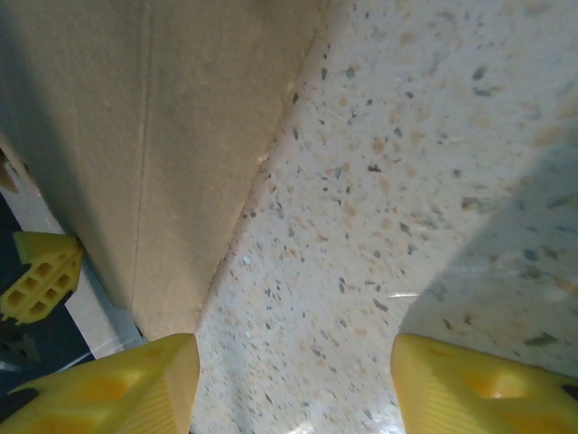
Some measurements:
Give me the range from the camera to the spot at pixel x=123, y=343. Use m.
Around 0.342 m
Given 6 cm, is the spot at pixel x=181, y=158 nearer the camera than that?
Nope
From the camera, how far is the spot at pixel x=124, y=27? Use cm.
Around 11.7 cm
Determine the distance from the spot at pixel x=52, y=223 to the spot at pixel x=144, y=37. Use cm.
Around 31.2 cm
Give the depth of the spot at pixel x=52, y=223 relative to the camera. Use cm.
Around 35.1 cm
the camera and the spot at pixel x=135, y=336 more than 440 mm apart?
Nope
